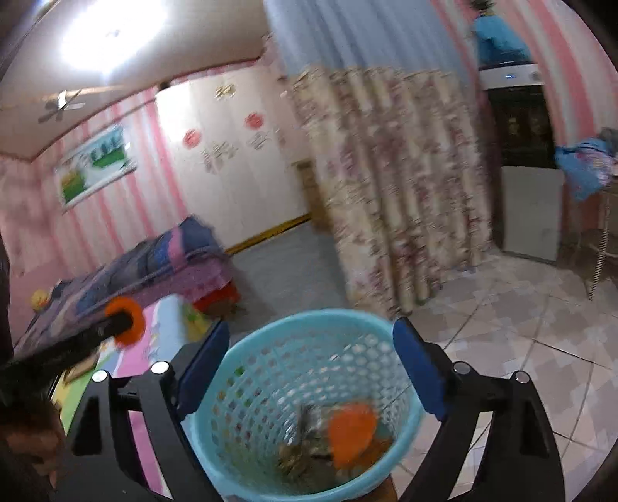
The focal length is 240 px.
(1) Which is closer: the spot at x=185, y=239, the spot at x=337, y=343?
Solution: The spot at x=337, y=343.
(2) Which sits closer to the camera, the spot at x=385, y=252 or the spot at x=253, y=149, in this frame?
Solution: The spot at x=385, y=252.
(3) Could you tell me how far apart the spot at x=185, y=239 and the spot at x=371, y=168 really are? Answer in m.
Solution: 1.05 metres.
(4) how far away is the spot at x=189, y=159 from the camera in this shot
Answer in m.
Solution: 2.20 metres.
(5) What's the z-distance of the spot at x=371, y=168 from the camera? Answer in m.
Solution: 0.68 metres.
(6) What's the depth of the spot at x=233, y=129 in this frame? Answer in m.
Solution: 2.36 metres.
